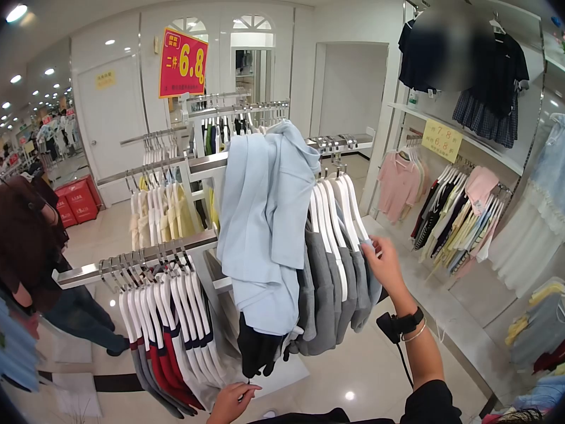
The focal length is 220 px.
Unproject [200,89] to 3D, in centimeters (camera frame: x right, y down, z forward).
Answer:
(-30.4, -45.0, 67.7)

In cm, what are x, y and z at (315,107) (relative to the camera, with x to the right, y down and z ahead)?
(51.1, -160.0, 307.0)

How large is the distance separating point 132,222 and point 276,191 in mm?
600

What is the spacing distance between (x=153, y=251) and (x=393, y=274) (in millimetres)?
448

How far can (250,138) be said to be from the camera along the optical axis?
326 mm

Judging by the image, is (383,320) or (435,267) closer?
(383,320)

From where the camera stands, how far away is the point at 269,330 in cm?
32.6

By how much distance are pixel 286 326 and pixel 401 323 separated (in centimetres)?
22.7

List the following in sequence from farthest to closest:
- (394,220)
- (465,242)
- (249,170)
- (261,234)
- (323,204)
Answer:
(394,220) > (465,242) > (323,204) > (261,234) > (249,170)

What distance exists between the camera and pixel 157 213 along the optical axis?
0.693 meters

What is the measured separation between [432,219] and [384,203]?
0.552 metres

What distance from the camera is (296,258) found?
37.0cm

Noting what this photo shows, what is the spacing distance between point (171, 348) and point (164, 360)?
3.4cm

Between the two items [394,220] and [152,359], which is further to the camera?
[394,220]

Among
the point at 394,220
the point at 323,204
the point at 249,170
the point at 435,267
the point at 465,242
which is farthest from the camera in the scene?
the point at 394,220

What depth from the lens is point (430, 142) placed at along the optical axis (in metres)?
1.186

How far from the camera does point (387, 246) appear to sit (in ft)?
1.297

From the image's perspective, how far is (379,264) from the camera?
383 mm

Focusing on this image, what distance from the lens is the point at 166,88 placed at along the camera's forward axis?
47.5 centimetres

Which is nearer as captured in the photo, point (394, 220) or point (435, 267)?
point (435, 267)

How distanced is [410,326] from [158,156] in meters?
1.270

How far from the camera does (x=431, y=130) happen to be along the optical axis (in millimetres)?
1139

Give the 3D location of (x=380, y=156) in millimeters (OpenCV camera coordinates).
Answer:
(1014, -570, 2067)
